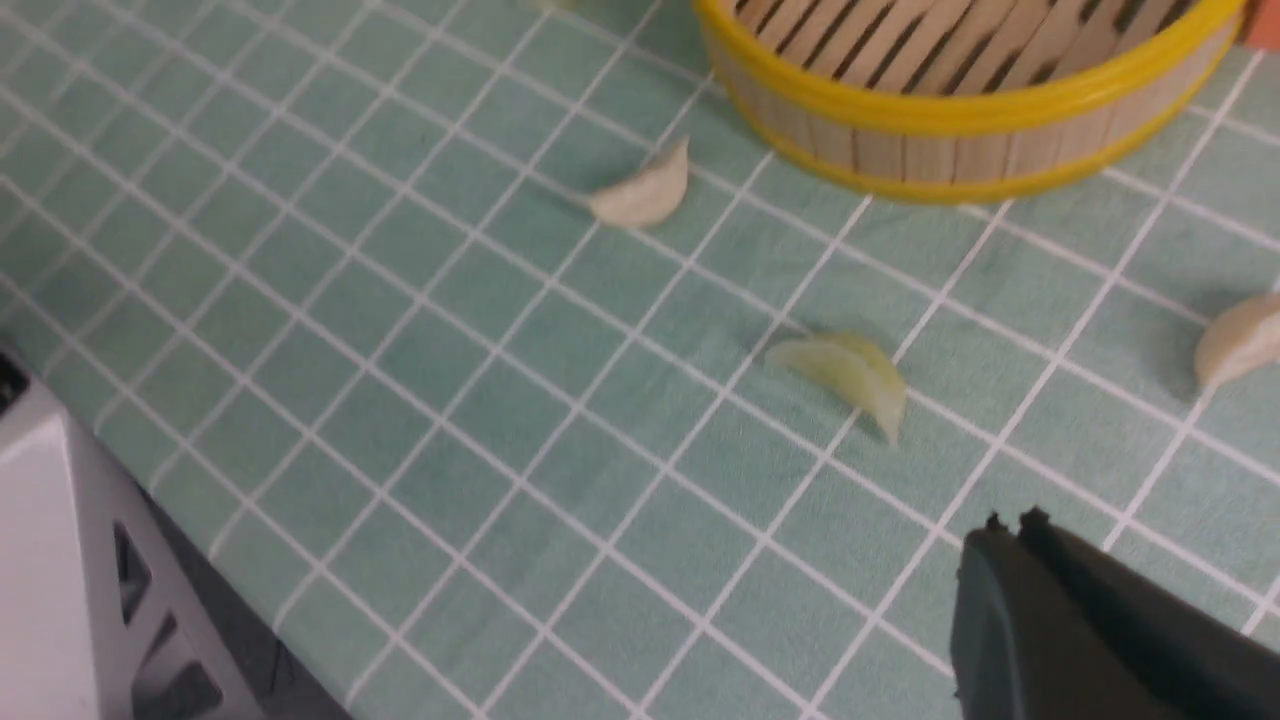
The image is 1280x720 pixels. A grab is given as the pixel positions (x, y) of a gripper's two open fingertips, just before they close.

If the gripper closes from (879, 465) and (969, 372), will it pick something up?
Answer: No

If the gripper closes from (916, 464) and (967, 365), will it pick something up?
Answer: No

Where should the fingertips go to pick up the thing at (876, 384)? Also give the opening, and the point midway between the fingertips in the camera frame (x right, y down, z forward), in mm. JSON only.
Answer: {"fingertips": [[813, 415], [877, 321]], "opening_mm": 45, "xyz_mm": [72, -3, 350]}

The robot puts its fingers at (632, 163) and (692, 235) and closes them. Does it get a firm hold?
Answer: Yes

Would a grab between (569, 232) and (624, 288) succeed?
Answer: No

